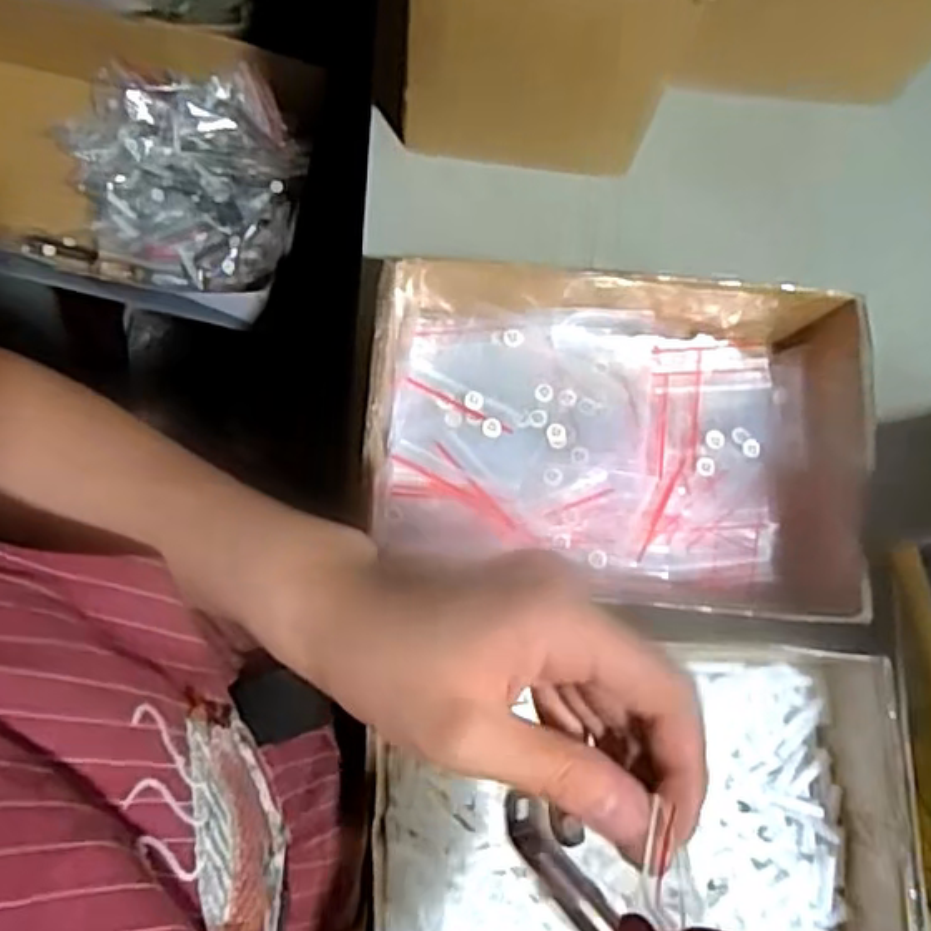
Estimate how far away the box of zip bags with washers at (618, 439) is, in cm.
51.2
